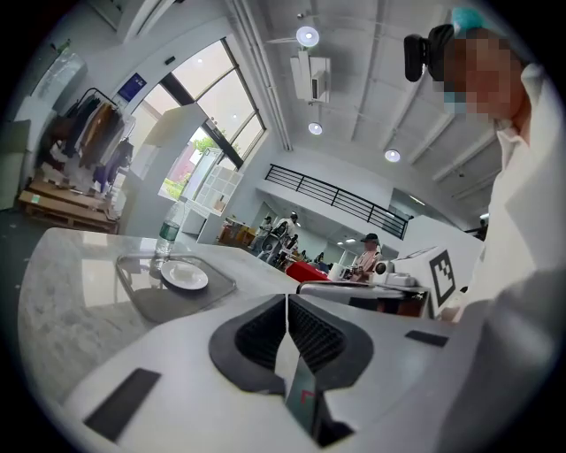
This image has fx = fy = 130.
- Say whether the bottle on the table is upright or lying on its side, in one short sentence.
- The bottle is standing upright.
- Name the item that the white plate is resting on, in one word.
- Tray
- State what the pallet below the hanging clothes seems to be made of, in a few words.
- Wood
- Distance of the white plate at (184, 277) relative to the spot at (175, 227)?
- 0.18 m
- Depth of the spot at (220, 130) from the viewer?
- 3.06 m
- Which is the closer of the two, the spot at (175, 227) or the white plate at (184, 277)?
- the white plate at (184, 277)
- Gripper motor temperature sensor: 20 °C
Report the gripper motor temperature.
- 20 °C
